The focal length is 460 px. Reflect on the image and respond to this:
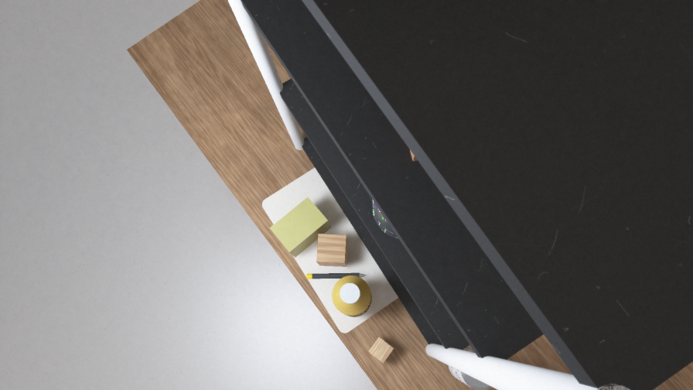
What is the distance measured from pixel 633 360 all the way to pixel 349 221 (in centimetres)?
68.4

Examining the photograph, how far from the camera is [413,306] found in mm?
796

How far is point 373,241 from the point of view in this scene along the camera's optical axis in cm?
83.2

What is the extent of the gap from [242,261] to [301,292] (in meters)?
0.216

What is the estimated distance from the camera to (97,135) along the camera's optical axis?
164.1cm

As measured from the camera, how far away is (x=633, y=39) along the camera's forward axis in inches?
8.60

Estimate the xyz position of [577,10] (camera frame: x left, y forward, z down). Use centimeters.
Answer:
(-11.2, 22.5, -8.9)

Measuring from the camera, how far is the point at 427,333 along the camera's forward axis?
0.782 m

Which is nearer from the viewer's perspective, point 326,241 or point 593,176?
point 593,176

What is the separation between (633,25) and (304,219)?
63.6 cm

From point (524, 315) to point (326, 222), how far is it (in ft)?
1.526

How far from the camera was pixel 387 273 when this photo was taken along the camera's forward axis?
81.4 centimetres

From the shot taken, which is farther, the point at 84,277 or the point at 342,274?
the point at 84,277

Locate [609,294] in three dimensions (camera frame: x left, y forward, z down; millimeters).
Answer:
(-106, 187, 40)

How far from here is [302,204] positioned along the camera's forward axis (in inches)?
32.12

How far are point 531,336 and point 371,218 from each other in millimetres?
289

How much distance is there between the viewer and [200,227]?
59.78 inches

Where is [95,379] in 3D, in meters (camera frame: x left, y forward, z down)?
(0.760, 1.406, 0.558)

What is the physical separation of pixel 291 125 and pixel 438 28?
1.949 ft

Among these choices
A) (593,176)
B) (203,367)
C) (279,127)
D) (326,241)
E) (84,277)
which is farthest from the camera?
(84,277)

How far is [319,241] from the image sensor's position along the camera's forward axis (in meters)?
0.805

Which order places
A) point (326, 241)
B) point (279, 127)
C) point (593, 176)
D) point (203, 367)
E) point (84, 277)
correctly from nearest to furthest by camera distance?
1. point (593, 176)
2. point (326, 241)
3. point (279, 127)
4. point (203, 367)
5. point (84, 277)

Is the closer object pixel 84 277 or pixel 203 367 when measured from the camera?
pixel 203 367
